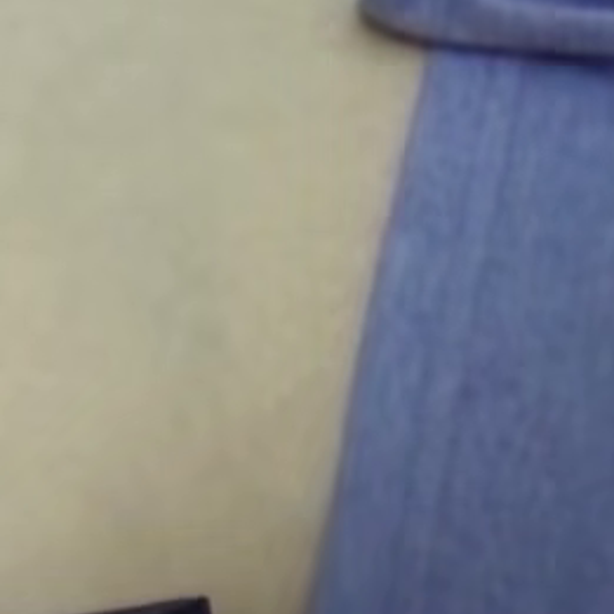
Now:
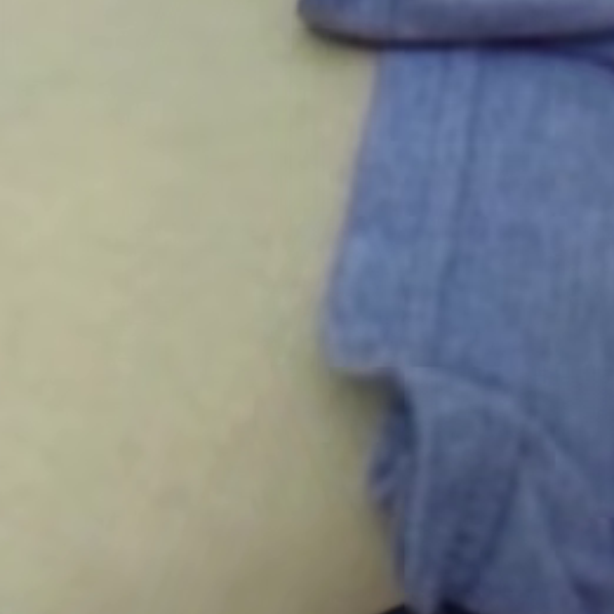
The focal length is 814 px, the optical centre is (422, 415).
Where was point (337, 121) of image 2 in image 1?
[385, 116]
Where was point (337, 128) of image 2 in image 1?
[385, 123]
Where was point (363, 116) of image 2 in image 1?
[409, 115]
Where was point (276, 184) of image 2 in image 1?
[323, 174]
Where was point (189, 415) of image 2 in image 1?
[234, 390]
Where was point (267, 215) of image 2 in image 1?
[313, 203]
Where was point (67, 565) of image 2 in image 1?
[111, 527]
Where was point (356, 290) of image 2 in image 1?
[395, 284]
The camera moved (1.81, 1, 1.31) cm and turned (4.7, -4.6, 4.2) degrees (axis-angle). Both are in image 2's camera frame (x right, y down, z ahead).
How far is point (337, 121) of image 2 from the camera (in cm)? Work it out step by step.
Match in image 1: (385, 116)
Lens distortion: too large to triangulate
Estimated depth ≈ 15.6 cm
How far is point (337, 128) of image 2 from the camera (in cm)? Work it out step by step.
Match in image 1: (385, 123)
Lens distortion: too large to triangulate
Estimated depth ≈ 15.5 cm
